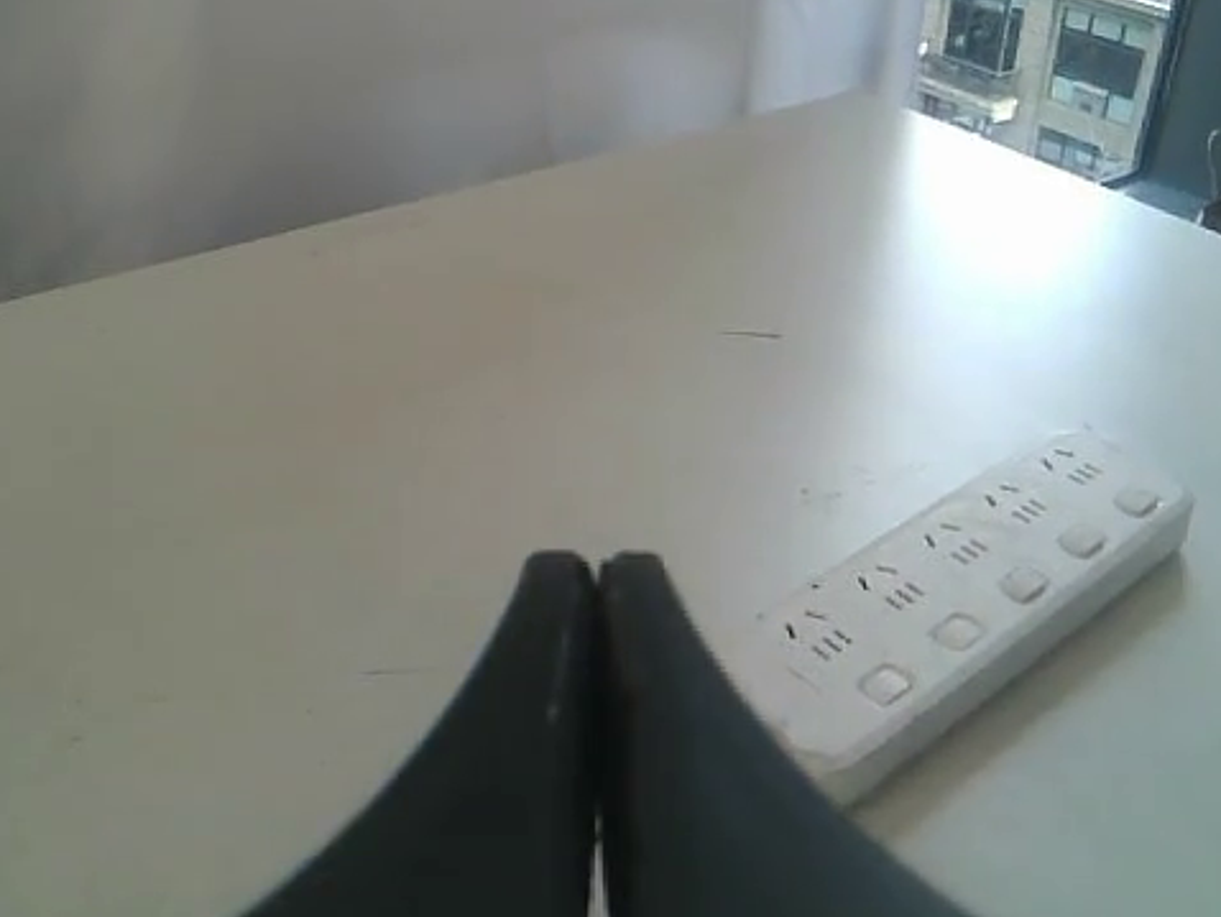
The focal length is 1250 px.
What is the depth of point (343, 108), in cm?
86.8
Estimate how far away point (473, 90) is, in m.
0.92
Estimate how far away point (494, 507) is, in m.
0.58
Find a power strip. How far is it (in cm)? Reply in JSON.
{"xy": [936, 614], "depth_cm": 46.6}
